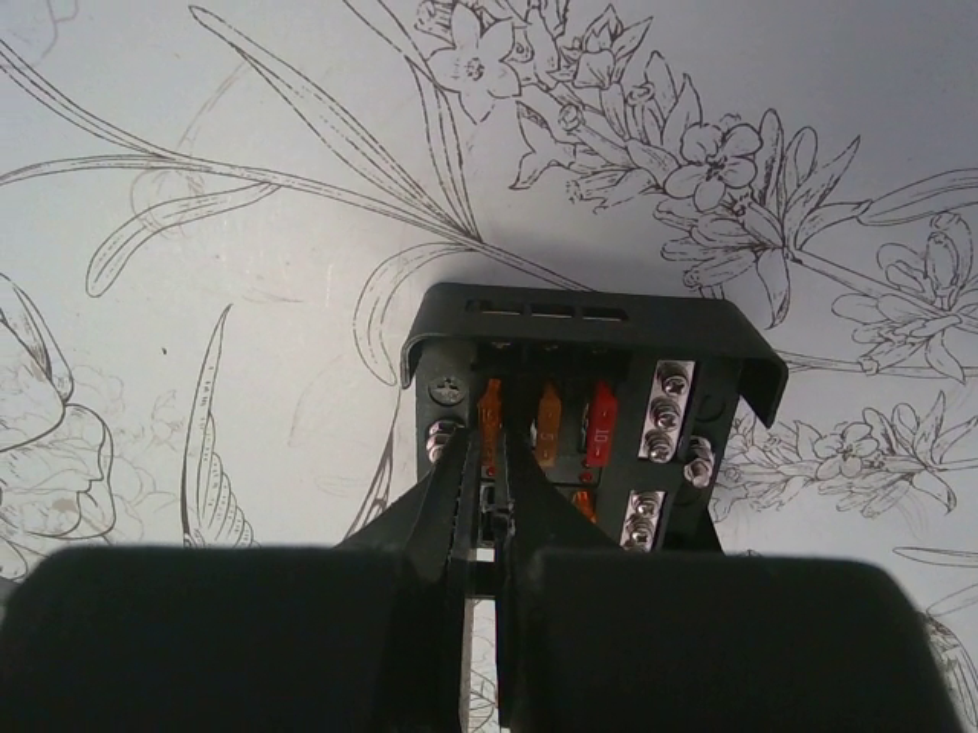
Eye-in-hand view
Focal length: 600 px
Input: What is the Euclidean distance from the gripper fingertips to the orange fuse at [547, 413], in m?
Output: About 0.021 m
